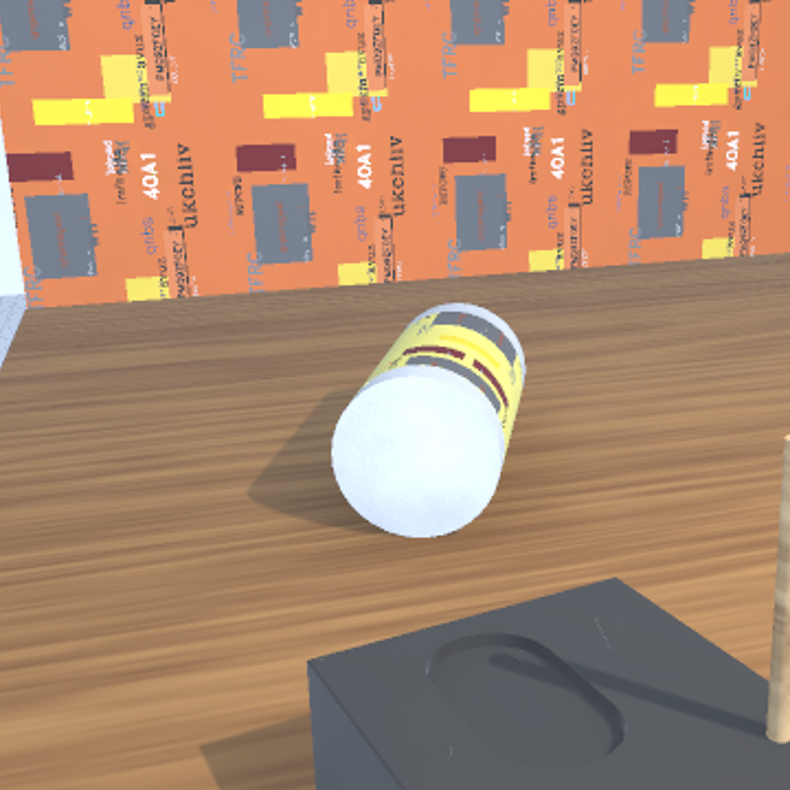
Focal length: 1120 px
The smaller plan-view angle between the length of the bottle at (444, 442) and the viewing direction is 11°.
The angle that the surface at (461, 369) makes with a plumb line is 62°.
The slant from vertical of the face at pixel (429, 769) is 90°.
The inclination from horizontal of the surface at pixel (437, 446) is 90°.
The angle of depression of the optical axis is 17°.
